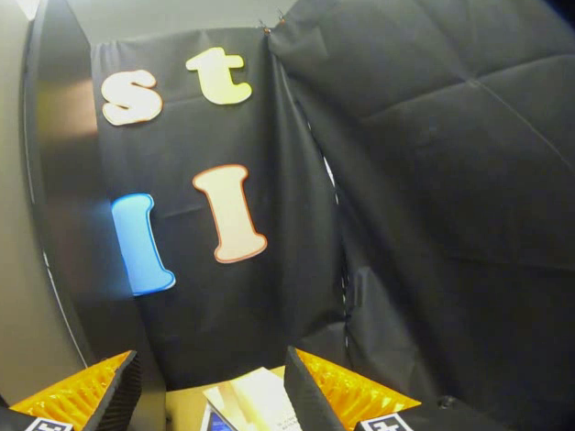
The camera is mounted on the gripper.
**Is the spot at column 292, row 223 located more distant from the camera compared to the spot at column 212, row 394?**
Yes.

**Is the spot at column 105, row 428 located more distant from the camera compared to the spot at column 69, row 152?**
No.

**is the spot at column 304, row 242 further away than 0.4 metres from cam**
Yes.

